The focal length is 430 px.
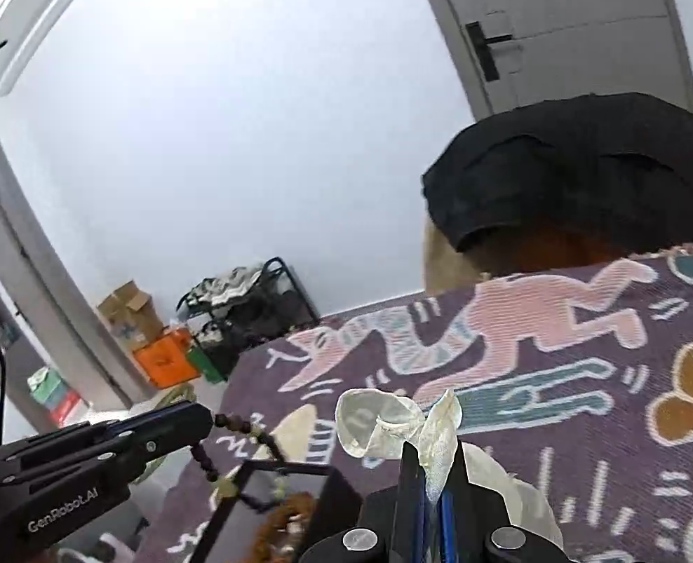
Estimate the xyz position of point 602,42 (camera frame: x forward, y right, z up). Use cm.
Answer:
(119.3, 85.4, 91.7)

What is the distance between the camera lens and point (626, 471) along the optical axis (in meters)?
0.23

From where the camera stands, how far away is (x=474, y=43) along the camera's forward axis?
4.440ft

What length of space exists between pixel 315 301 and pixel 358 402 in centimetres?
203.7

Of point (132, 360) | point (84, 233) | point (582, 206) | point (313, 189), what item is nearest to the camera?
point (582, 206)

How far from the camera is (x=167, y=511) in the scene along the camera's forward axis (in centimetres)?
40.8

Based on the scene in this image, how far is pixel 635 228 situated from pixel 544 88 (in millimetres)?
1131

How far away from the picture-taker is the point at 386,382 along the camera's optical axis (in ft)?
1.49

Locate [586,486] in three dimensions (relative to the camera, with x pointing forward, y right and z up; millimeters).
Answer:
(240, 163, -140)

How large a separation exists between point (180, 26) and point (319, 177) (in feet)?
3.29

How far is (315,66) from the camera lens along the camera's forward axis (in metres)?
1.58

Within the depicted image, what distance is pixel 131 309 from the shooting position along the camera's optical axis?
2378mm

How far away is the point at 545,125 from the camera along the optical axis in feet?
1.91

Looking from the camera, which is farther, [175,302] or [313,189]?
[175,302]

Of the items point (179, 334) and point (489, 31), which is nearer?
point (489, 31)

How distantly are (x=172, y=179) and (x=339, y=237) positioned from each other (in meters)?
0.92

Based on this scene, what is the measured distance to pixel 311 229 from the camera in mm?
1957

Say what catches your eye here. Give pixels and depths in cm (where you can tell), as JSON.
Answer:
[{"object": "open black jewelry box", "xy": [342, 493], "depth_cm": 29.6}, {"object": "bead strand", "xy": [209, 460]}]
